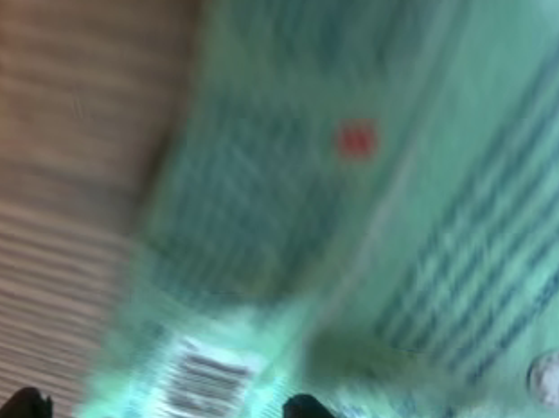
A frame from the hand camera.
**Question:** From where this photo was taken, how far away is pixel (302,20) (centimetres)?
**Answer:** 9.6 centimetres.

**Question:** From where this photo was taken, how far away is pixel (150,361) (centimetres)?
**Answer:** 12.8 centimetres.

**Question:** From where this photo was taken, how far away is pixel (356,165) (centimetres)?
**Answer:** 10.5 centimetres.

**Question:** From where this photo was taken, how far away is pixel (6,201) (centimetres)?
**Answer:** 11.7 centimetres.

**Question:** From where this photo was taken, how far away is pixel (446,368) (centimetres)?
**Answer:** 12.0 centimetres.

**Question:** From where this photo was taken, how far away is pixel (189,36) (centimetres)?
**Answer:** 10.2 centimetres.

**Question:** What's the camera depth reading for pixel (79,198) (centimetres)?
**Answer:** 11.5 centimetres.

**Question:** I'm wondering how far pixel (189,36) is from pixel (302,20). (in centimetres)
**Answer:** 2.0 centimetres.

